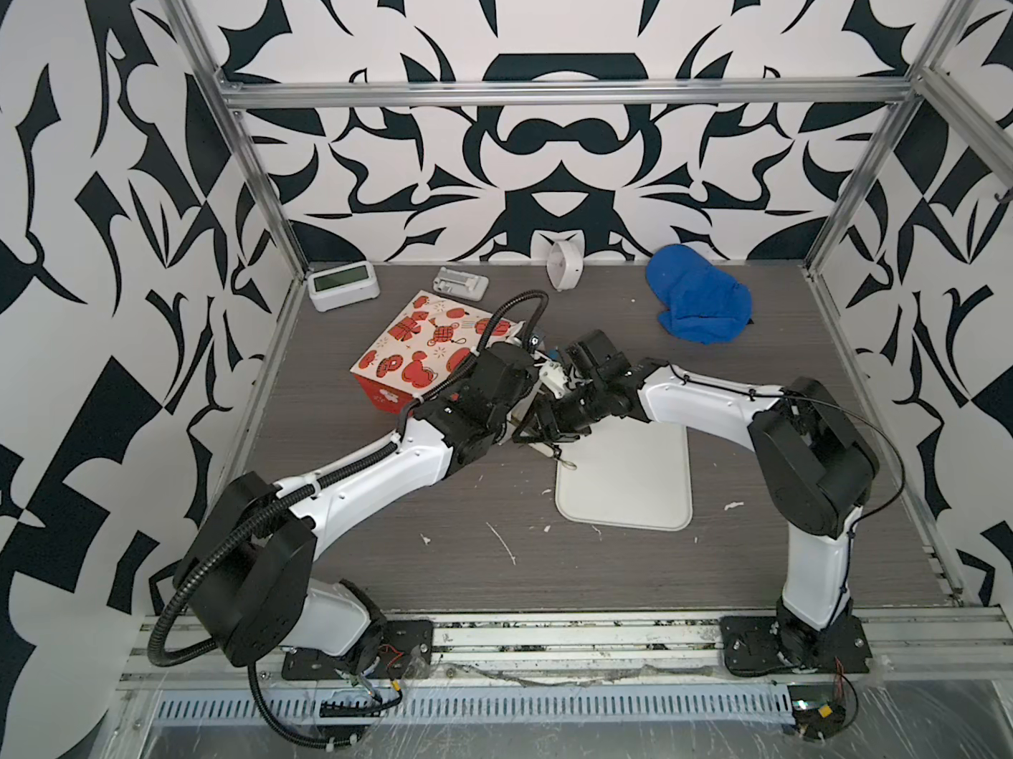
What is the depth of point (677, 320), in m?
1.071
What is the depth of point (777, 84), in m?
0.959
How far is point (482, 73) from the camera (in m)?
0.945
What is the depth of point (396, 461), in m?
0.534
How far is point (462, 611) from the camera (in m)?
0.788
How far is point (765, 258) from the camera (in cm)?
126.0
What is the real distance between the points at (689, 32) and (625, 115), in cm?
17.0
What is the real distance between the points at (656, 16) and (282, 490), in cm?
85.6
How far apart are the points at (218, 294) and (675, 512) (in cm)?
87.3
